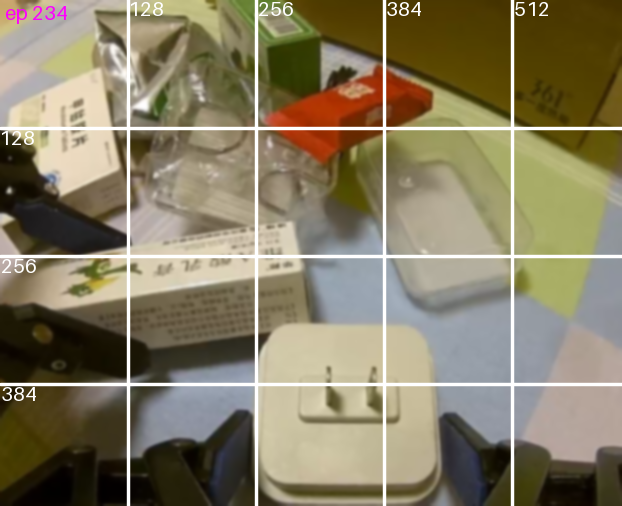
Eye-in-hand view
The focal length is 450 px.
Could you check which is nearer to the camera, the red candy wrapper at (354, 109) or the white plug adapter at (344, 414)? The white plug adapter is closest.
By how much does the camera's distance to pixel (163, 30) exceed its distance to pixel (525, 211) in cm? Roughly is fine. 3 cm behind.
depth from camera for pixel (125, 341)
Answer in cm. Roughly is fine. 15 cm.
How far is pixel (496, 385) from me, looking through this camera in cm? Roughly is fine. Close to 17 cm.
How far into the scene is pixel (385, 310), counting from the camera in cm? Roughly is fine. Roughly 19 cm.
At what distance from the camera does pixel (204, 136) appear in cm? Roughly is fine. Around 19 cm.
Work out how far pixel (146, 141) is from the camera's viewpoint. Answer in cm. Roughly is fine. Maybe 23 cm.
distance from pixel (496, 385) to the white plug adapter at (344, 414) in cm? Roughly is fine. approx 8 cm
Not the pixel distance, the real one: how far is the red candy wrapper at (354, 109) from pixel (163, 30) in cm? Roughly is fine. I get 15 cm.
